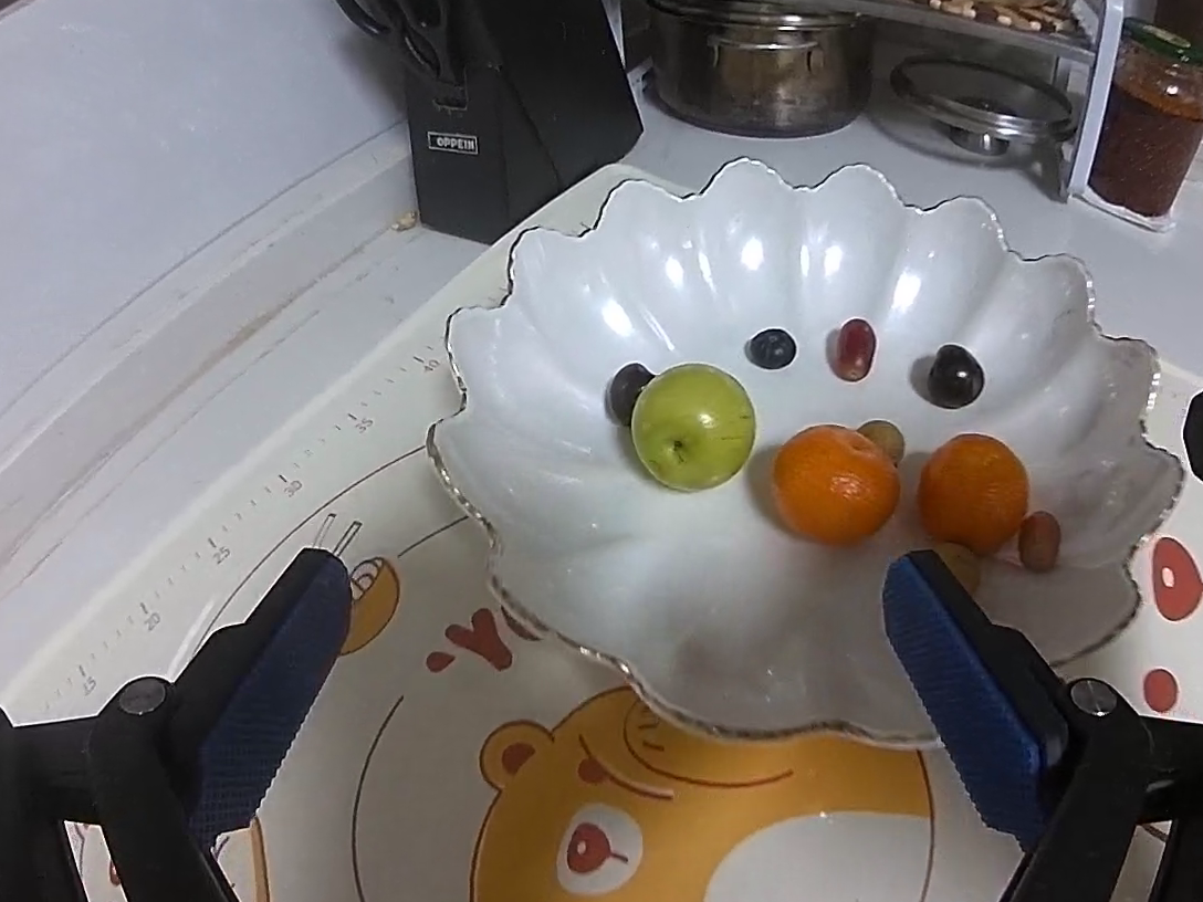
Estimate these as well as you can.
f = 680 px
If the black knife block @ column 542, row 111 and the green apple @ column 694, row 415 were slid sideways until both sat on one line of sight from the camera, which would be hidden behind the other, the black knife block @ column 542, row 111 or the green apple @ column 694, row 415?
the black knife block
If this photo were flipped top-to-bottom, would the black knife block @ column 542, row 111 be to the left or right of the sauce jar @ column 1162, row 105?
left
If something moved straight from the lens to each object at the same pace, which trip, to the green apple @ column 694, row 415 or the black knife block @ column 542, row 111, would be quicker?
the green apple
